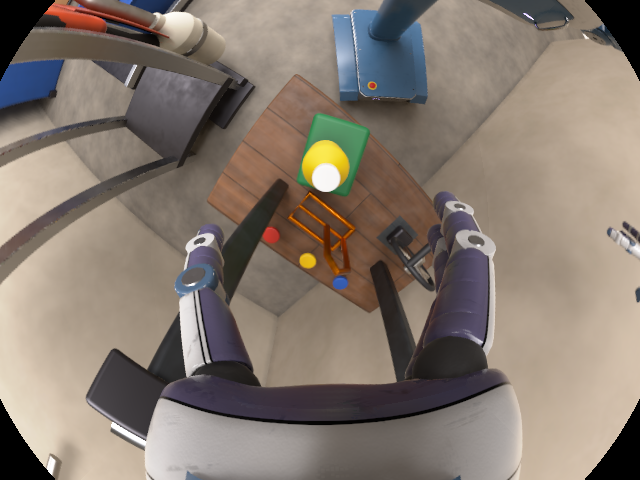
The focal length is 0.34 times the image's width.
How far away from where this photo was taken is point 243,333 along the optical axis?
1.682 metres

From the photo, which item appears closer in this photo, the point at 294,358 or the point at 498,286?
the point at 498,286

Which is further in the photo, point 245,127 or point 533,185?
point 245,127

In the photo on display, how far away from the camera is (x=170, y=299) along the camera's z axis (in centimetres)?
138.6

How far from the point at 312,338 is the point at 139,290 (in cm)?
137.8

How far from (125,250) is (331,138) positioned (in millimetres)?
1913

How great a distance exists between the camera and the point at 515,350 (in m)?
0.405

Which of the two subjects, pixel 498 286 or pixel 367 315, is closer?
pixel 498 286

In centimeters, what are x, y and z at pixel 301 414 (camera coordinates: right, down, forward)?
(-0.3, 2.7, 2.5)

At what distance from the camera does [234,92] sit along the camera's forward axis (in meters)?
1.077

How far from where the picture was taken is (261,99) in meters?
1.151

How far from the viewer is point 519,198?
66.1 cm

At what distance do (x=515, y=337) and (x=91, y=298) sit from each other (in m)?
2.246

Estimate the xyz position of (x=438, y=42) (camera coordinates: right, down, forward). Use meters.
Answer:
(0.818, -1.363, 0.870)

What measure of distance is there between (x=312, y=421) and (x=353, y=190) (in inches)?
25.10

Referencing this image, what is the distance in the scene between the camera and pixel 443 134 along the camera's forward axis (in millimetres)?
1218

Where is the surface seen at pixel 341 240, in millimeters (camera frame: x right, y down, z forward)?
(68, 2, 677)

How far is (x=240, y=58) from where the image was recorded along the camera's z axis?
3.256 feet

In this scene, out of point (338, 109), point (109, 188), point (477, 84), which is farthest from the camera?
point (477, 84)

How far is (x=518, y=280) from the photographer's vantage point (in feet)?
1.720

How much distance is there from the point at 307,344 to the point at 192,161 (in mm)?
1531

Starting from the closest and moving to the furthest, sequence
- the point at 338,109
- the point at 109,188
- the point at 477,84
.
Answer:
the point at 338,109
the point at 109,188
the point at 477,84

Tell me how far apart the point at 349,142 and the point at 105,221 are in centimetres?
216.0
